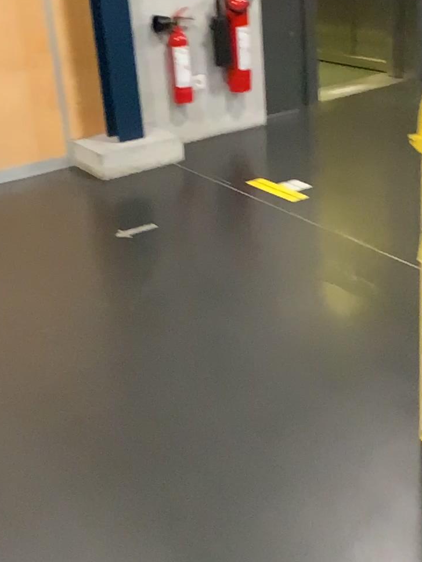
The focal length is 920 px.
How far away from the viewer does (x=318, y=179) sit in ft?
15.0

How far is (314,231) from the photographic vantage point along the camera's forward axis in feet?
13.0

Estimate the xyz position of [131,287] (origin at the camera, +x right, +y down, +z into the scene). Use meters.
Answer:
(-0.31, 0.03, 3.59)

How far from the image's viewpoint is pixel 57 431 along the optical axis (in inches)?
107

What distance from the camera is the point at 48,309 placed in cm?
348

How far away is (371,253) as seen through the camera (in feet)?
12.1

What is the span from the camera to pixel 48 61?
4993 mm

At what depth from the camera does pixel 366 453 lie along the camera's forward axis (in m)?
2.49

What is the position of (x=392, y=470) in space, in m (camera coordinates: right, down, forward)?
(0.47, 0.50, 2.41)

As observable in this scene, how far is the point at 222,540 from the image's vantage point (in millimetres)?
2199

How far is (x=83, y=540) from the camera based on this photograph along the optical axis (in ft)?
7.38

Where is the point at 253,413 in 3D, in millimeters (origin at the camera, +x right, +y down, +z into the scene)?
(124, 390, 2707)
